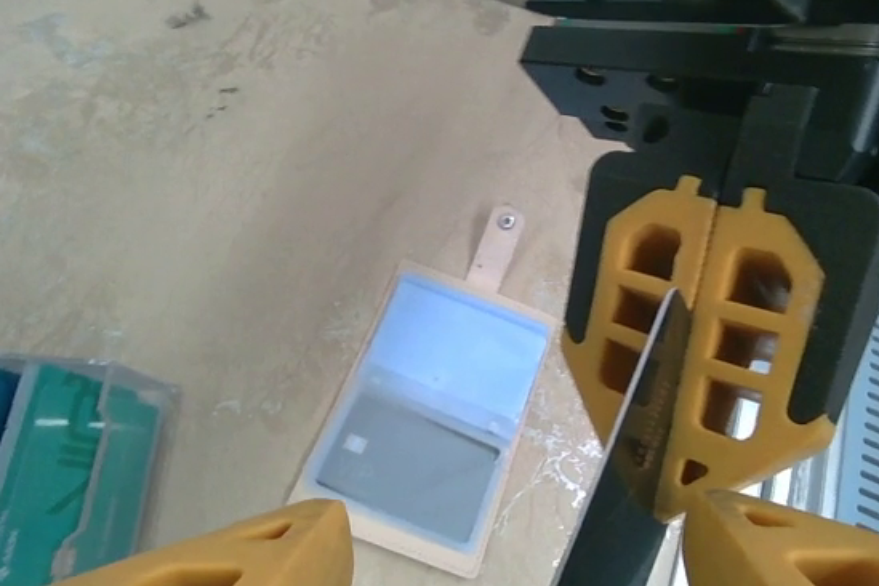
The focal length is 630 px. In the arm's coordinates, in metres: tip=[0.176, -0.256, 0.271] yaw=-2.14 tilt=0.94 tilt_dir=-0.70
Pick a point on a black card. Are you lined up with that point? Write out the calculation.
Black card: at (617, 551)
Spot straight below the gripper: (425, 580)
Error right in the image ≈ 0.021 m
Error up in the image ≈ -0.003 m
Image right, in the arm's axes = (cos(yaw), sin(yaw)) = (cos(-2.14), sin(-2.14)) = (-0.539, -0.842)
Image up, in the arm's axes = (-sin(yaw), cos(yaw)) = (0.842, -0.539)
Move = error right × image right + error up × image up = 0.021 × (-0.539, -0.842) + (-0.003) × (0.842, -0.539) = (-0.014, -0.016) m
Goal = tip + move = (0.176, -0.256) + (-0.014, -0.016) = (0.162, -0.272) m
Distance to move = √((-0.014)² + (-0.016)²) = 0.021 m
Lined up (within 0.02 m)? 0.021 ≥ 0.02, so no
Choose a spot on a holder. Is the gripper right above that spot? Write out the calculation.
Holder: at (425, 415)
Spot straight below the gripper: (425, 580)
Error right in the image ≈ -0.005 m
Error up in the image ≈ 0.084 m
Image right, in the arm's axes = (cos(yaw), sin(yaw)) = (cos(-2.14), sin(-2.14)) = (-0.539, -0.842)
Image up, in the arm's axes = (-sin(yaw), cos(yaw)) = (0.842, -0.539)
Move = error right × image right + error up × image up = -0.005 × (-0.539, -0.842) + 0.084 × (0.842, -0.539) = (0.073, -0.041) m
Goal = tip + move = (0.176, -0.256) + (0.073, -0.041) = (0.249, -0.297) m
Distance to move = √(0.073² + (-0.041)²) = 0.084 m
Lined up (within 0.02 m)? 0.084 ≥ 0.02, so no
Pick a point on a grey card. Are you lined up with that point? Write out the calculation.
Grey card: at (409, 471)
Spot straight below the gripper: (425, 580)
Error right in the image ≈ -0.012 m
Error up in the image ≈ 0.054 m
Image right, in the arm's axes = (cos(yaw), sin(yaw)) = (cos(-2.14), sin(-2.14)) = (-0.539, -0.842)
Image up, in the arm's axes = (-sin(yaw), cos(yaw)) = (0.842, -0.539)
Move = error right × image right + error up × image up = -0.012 × (-0.539, -0.842) + 0.054 × (0.842, -0.539) = (0.052, -0.019) m
Goal = tip + move = (0.176, -0.256) + (0.052, -0.019) = (0.228, -0.275) m
Distance to move = √(0.052² + (-0.019)²) = 0.055 m
Lined up (within 0.02 m)? 0.055 ≥ 0.02, so no
